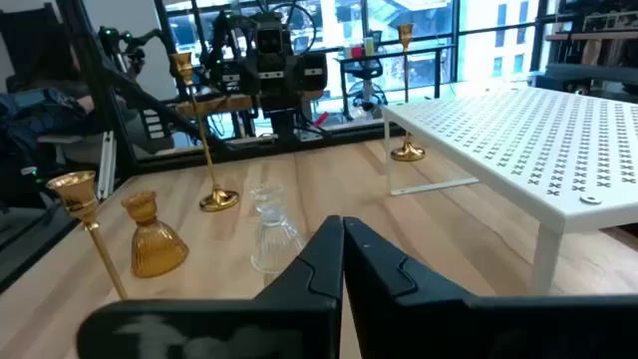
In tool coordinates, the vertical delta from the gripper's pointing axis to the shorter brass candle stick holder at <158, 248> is 16.1 centimetres down.
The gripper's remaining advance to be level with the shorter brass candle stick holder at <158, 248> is 23.8 centimetres.
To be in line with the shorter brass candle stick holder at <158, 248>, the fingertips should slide 20.4 centimetres left.
